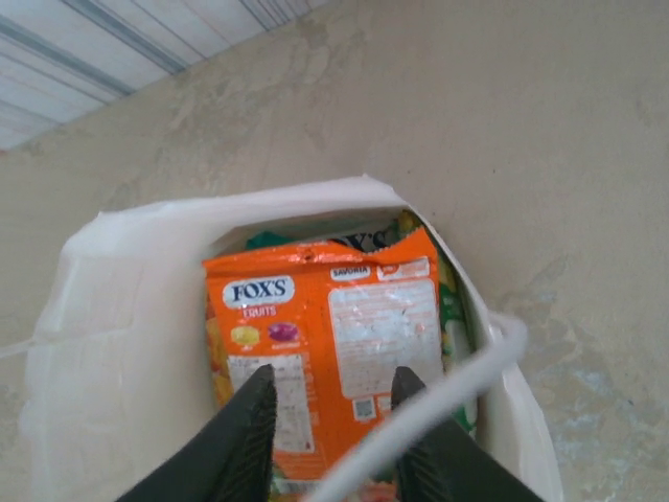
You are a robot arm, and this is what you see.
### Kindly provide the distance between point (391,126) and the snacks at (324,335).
~248 millimeters

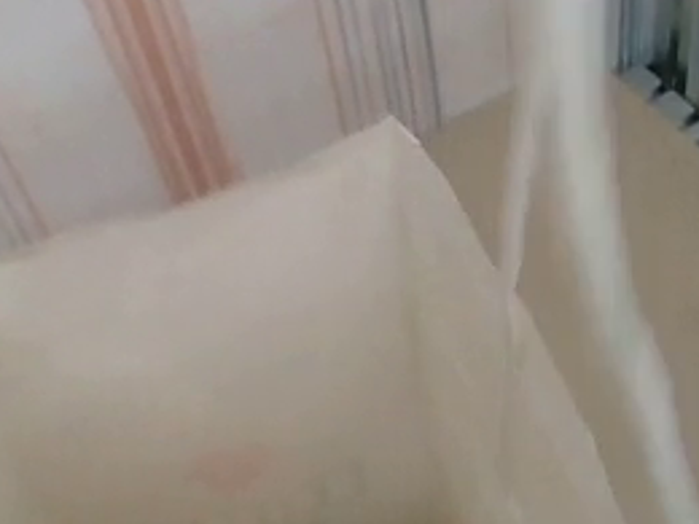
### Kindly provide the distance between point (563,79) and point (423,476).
~362 millimeters

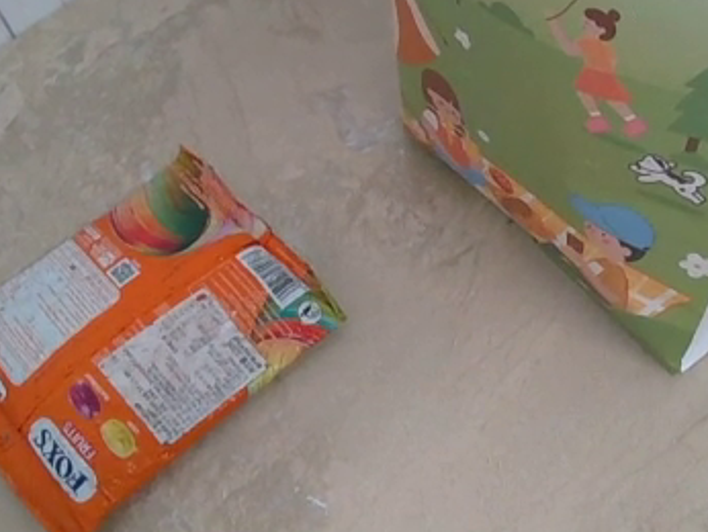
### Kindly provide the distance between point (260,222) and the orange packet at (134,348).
~90 millimeters

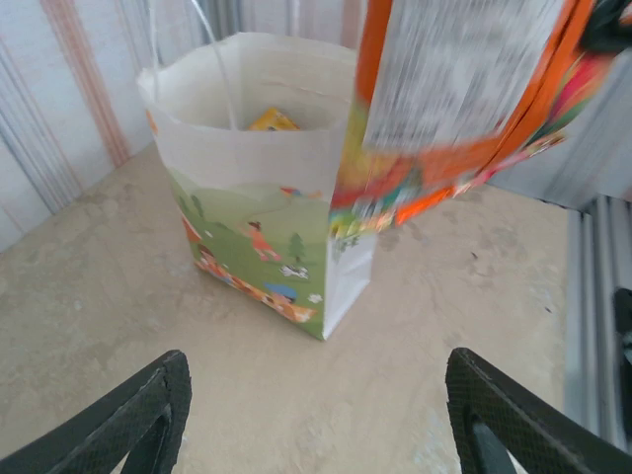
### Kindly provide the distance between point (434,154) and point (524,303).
~449 millimeters

